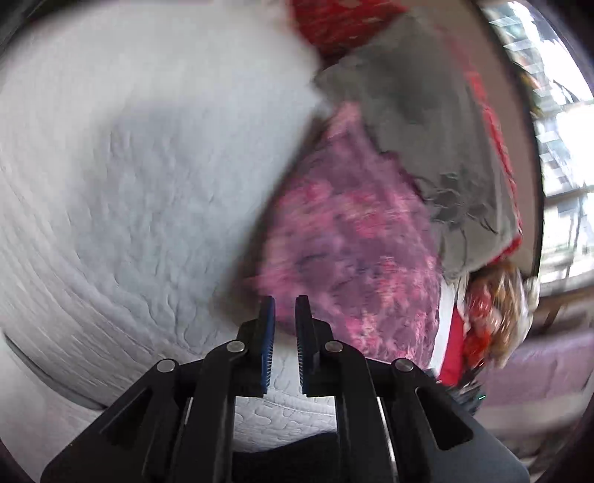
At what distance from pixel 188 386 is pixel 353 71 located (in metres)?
0.386

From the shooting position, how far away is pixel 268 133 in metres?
0.197

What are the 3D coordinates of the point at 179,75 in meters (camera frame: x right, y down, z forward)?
(-0.097, -0.149, 0.142)

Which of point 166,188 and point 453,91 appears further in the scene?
point 453,91

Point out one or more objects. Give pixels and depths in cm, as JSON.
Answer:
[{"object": "grey pillow", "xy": [427, 112], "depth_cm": 27.6}, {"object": "white quilted mattress", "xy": [129, 185], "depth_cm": 11.4}]

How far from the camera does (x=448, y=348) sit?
0.589 meters

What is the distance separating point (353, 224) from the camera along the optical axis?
213 millimetres

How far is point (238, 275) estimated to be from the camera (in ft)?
0.509

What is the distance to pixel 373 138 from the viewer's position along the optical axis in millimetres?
310

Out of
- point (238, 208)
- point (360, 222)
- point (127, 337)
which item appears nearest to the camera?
point (127, 337)

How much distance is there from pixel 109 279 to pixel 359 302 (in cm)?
20.4

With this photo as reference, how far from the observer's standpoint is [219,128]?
0.163 meters

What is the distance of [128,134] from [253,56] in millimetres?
197

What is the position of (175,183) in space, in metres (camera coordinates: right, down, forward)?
(-0.075, -0.040, 0.134)

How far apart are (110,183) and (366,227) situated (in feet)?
0.738

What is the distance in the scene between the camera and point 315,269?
181 mm

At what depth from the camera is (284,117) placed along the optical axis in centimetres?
21.7

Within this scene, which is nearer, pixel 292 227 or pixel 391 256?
pixel 292 227
